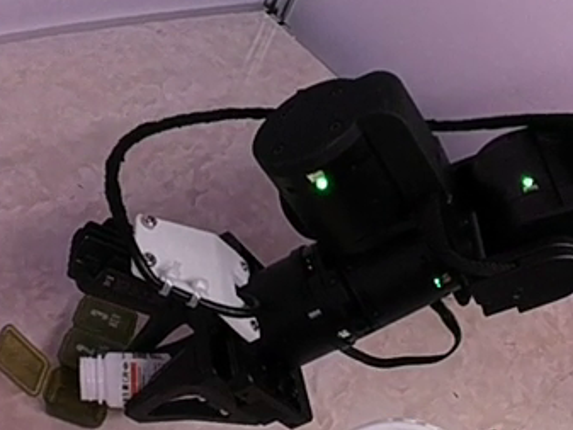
Query: How far apart, point to point, are the surface at (160, 308) and the surface at (364, 291)?
Result: Approximately 9.7 centimeters.
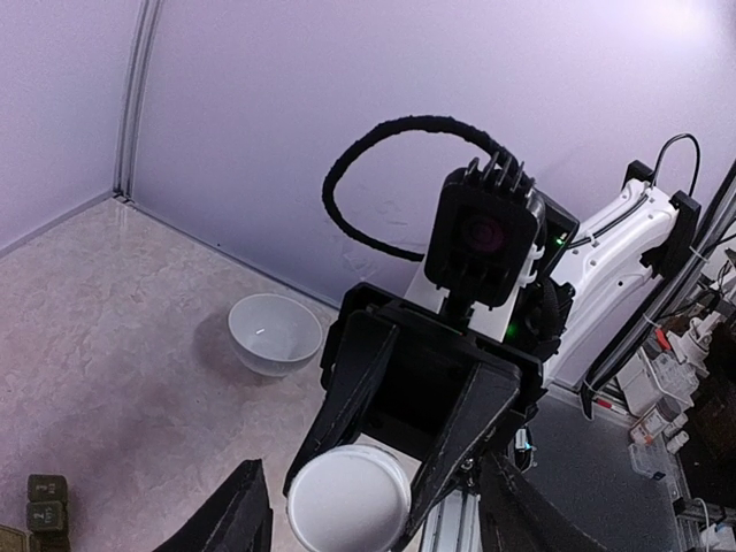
Query: How far apart, point to point, are the surface at (424, 90) and the surface at (306, 38)?
Result: Approximately 19.7 centimeters.
